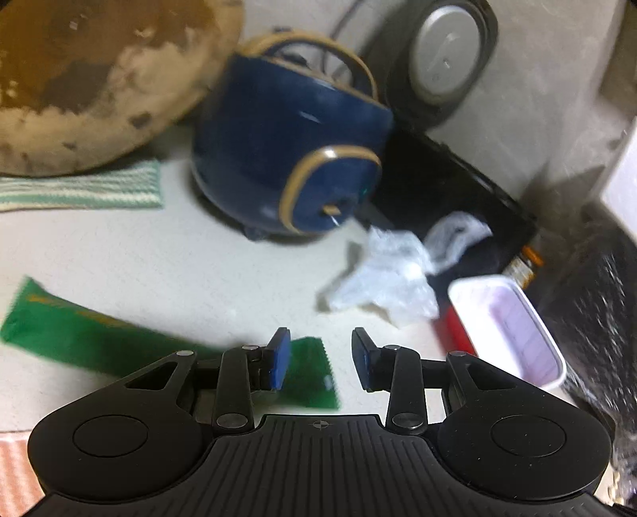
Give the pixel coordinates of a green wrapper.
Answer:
(80, 334)

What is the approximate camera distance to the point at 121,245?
0.237 meters

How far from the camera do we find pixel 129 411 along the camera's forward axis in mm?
55

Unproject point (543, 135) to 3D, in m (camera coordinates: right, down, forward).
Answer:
(0.489, -0.276, 0.462)

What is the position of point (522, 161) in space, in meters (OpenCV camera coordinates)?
(0.447, -0.221, 0.512)

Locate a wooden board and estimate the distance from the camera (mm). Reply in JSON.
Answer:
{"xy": [100, 80], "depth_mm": 209}

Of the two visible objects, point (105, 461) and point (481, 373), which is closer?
point (105, 461)

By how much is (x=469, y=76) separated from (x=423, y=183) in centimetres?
34.8

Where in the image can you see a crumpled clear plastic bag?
(390,275)

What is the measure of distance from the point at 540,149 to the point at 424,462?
0.692 m

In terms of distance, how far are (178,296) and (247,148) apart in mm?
144

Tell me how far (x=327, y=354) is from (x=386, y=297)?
8.8 centimetres

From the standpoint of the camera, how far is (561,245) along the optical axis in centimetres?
46.7

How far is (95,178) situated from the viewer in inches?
10.24

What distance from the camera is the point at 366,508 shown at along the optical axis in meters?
0.036

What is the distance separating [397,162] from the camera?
41.0 cm

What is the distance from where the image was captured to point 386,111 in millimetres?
271

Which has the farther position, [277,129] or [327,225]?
[327,225]

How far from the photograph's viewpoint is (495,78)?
19.97 inches

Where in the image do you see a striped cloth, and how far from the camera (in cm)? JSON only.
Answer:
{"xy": [80, 187], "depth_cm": 23.9}

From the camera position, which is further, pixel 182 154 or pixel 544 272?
pixel 544 272
